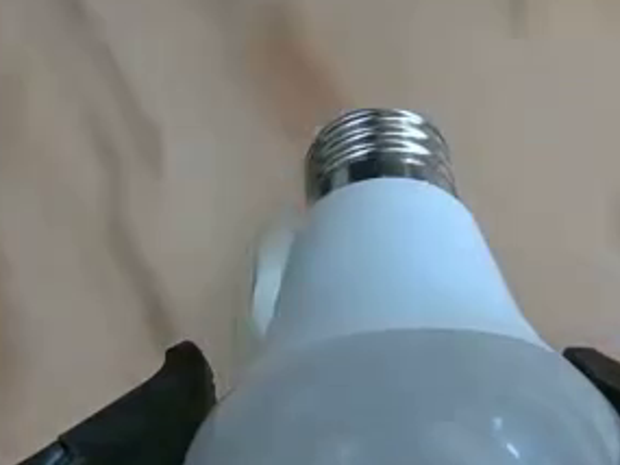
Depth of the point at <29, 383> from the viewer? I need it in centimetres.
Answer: 30.3 cm
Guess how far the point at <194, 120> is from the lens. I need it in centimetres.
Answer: 31.3 cm
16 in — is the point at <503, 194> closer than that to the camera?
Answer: yes
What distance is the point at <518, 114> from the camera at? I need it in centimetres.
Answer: 27.7 cm
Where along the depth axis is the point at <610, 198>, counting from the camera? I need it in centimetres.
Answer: 26.1 cm
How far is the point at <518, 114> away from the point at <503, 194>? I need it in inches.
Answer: 1.3 in
